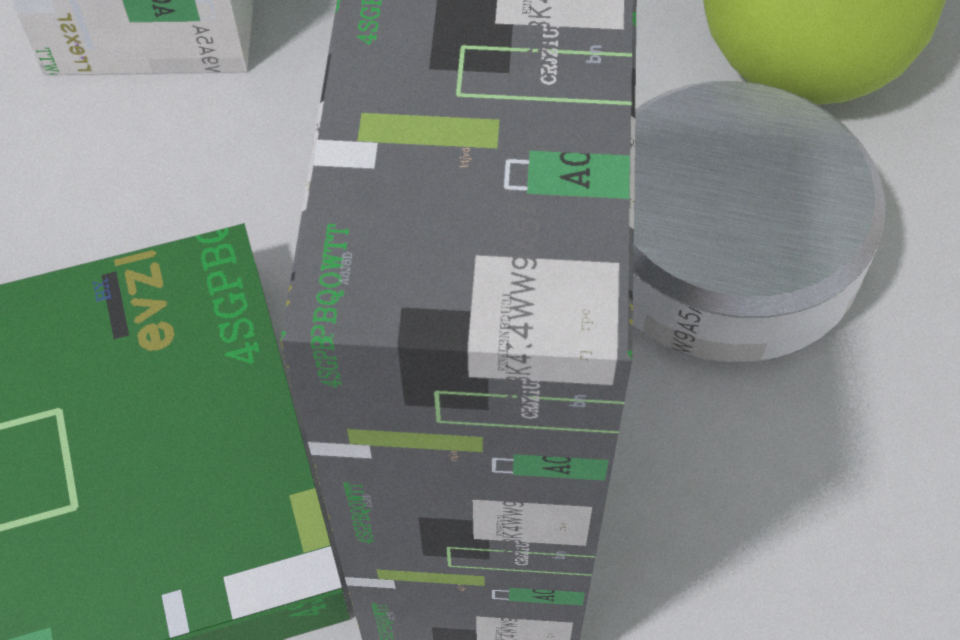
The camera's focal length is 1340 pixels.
In camera coordinates, the can at (748, 221) has a depth of 38.3 cm.
Measured point to point, the surface at (292, 578) and the can at (748, 221) are 16.1 cm apart.
Ranking the surface at (384, 197) and the surface at (119, 8) by depth, the farther comes out as the surface at (119, 8).
Of the surface at (950, 6) and the surface at (663, 246), the camera is closer to the surface at (663, 246).
The photo places the surface at (601, 147) at a depth of 22.9 cm.
